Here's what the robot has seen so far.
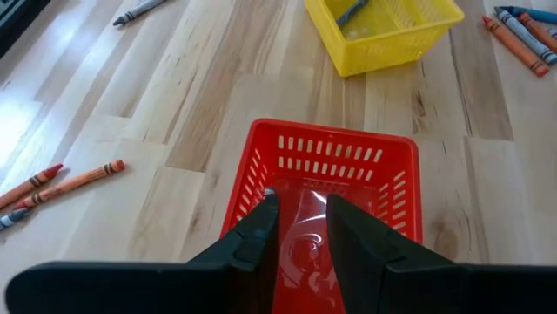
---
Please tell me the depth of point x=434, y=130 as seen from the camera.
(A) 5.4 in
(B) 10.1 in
(B)
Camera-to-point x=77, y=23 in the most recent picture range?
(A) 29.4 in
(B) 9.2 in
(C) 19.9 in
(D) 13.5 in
(D)
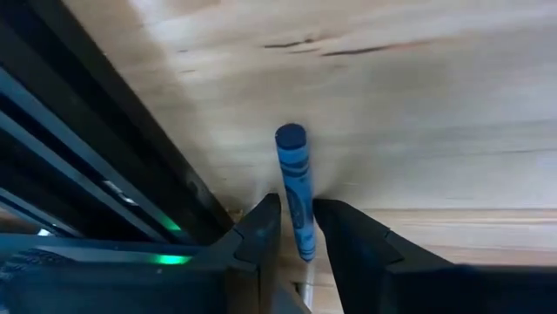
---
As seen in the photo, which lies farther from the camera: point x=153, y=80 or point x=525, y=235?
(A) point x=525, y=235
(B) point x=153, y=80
(A)
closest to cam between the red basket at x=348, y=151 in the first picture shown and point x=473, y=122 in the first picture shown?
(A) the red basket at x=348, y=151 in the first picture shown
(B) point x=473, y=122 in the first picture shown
(A)
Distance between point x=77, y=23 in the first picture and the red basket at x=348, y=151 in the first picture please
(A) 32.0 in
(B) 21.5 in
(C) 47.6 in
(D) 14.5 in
(D)
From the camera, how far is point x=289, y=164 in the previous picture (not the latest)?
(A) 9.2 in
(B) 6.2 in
(A)
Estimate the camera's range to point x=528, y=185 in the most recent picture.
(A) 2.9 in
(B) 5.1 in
(A)
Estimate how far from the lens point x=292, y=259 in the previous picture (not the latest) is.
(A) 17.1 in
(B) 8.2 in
(B)
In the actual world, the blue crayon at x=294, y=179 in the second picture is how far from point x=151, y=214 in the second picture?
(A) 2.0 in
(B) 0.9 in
(A)
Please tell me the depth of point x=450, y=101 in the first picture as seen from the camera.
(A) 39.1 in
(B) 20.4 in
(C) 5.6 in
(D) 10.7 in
(D)
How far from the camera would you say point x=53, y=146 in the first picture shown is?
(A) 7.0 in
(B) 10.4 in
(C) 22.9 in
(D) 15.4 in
(B)
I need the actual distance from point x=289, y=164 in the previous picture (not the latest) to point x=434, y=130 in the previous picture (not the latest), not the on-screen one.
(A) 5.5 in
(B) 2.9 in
(A)
